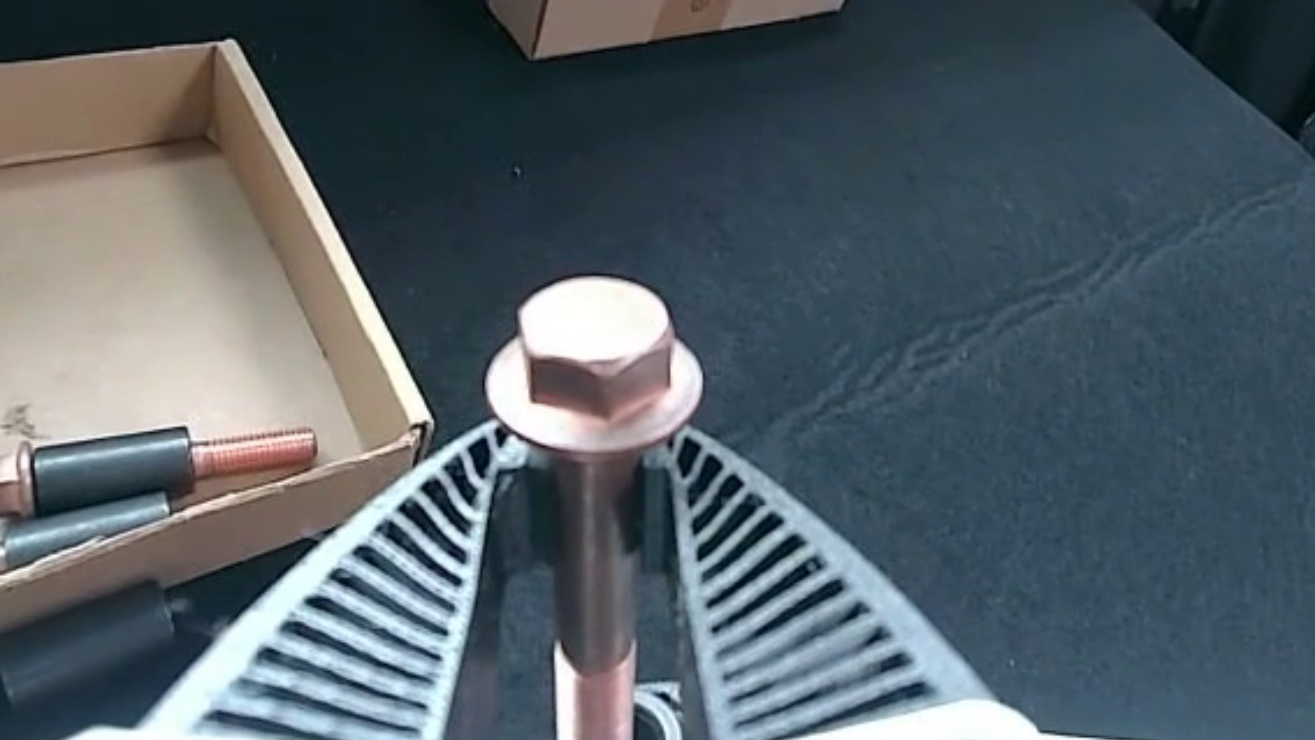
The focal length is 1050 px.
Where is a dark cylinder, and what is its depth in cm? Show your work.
Pixel: (77, 474)
Endpoints: (106, 436), (115, 498)
Size in pixels = sqrt((115 - 106)^2 + (498 - 436)^2) = 63 px
Physical size ≈ 1.6 cm
Distance from the camera = focal length * physical size / size in pixels = 1050 * 1.6 / 63 = 26.7 cm
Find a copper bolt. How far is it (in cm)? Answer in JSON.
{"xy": [597, 381], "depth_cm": 11.2}
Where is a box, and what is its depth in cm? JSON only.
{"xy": [576, 1], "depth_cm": 46.8}
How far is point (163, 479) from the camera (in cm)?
27.3
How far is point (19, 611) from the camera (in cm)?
24.0
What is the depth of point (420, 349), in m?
0.343
